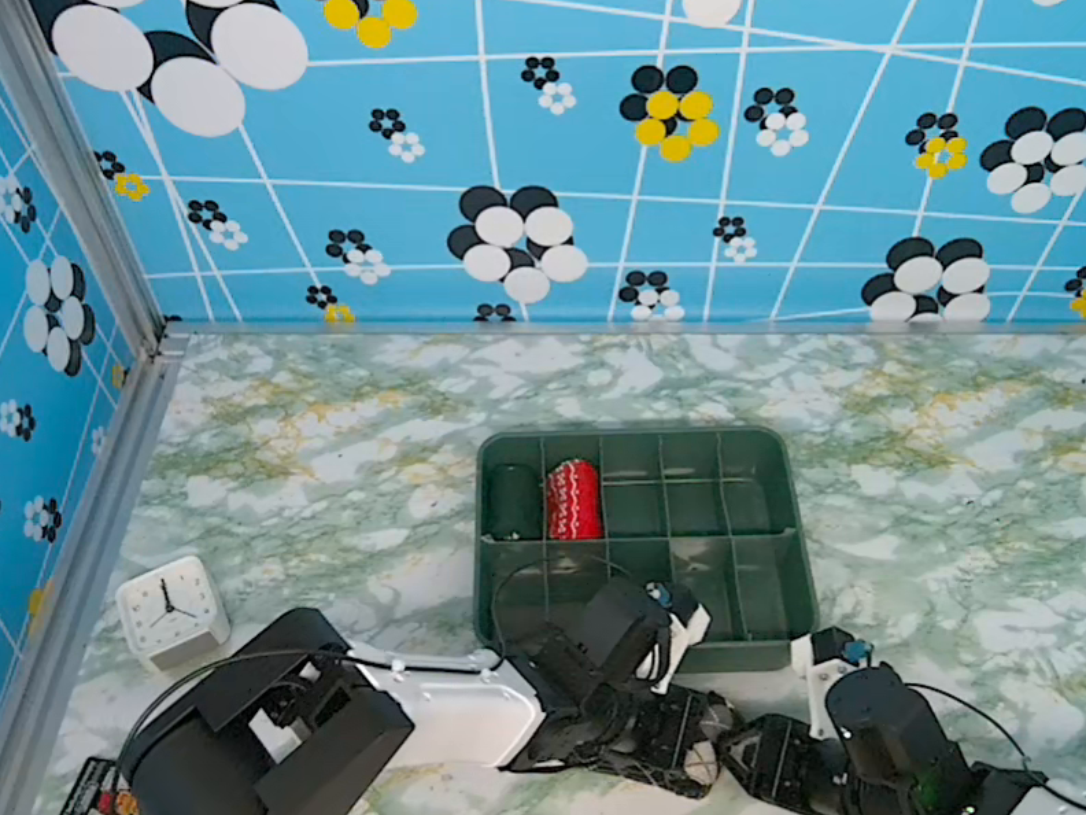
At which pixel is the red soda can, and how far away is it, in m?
(575, 490), 1.006 m
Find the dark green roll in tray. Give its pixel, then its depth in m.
(513, 495), 1.007 m
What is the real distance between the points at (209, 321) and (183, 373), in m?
0.102
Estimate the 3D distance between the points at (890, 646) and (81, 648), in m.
0.778
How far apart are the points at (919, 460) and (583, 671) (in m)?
0.540
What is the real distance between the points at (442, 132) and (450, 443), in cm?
33.5
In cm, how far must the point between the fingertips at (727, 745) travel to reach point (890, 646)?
20.4
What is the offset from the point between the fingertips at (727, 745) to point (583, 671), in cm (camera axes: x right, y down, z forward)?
-12.7, -10.0, -14.3
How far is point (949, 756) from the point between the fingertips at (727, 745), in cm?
22.7
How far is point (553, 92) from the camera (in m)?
1.035
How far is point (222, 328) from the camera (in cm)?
126.1
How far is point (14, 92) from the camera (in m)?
0.976
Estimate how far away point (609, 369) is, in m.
1.189
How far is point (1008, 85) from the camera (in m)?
1.014
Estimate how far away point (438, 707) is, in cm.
56.2
